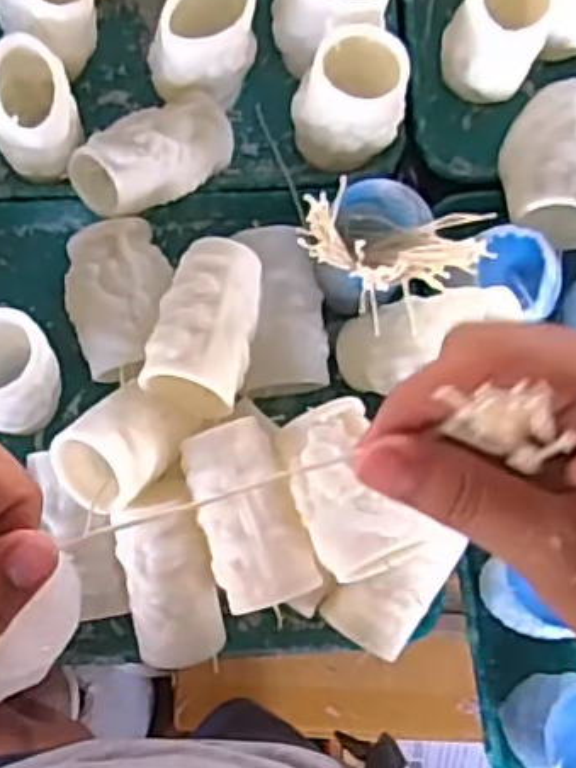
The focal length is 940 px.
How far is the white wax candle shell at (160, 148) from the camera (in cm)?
69.3
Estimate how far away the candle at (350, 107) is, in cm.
68.9
